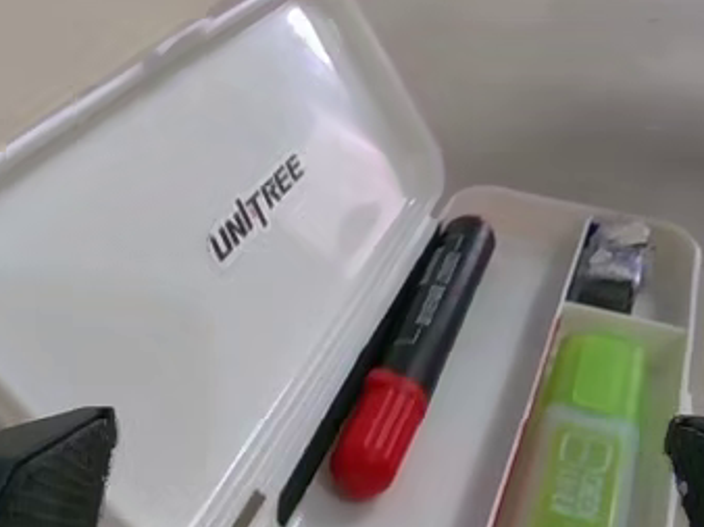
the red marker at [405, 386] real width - 0.016 metres
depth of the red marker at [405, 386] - 0.217 metres
